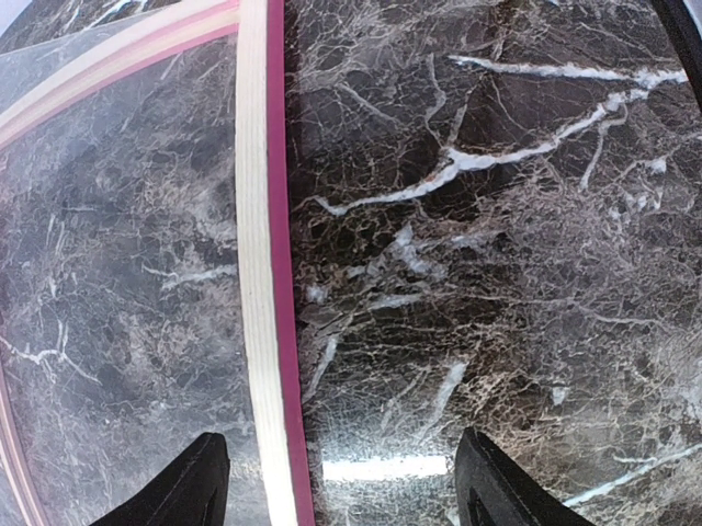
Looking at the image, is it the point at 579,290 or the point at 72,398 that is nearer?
the point at 579,290

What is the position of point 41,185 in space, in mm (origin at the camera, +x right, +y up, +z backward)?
(-222, 58, -214)

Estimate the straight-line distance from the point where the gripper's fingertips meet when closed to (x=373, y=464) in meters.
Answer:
0.071

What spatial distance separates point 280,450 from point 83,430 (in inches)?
6.60

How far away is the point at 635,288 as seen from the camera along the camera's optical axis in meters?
0.120

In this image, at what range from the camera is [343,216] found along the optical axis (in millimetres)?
153

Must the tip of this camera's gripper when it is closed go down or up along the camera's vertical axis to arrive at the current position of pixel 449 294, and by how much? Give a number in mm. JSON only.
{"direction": "up", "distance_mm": 40}

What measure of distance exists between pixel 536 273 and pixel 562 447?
0.254 ft

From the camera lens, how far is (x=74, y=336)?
0.669 feet

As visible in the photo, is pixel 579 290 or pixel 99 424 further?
pixel 99 424

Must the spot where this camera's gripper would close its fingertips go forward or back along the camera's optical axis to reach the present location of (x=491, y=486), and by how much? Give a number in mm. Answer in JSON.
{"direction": "back", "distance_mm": 21}

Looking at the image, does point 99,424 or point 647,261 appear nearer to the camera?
point 647,261

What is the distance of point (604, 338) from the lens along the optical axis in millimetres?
124

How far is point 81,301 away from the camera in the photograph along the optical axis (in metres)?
0.200

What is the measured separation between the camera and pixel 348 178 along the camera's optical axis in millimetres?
152

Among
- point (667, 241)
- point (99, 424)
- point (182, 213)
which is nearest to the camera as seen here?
point (667, 241)

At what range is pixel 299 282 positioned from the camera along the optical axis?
159 millimetres

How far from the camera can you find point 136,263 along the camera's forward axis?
184 mm

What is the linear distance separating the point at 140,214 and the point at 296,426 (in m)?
0.136

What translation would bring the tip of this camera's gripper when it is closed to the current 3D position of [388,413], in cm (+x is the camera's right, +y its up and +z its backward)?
(2.0, -1.1, -5.6)

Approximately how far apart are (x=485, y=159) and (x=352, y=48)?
0.077 m

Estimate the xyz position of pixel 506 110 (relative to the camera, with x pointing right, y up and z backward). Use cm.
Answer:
(6.7, 6.2, -13.4)

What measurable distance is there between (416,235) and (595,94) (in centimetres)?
10.1

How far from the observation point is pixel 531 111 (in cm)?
13.1

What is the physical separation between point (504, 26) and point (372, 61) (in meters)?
0.062

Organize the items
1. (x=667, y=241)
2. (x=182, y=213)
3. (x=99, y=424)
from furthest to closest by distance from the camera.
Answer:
(x=99, y=424) > (x=182, y=213) > (x=667, y=241)

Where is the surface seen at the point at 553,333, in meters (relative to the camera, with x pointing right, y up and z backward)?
(0.084, -0.028, -0.131)
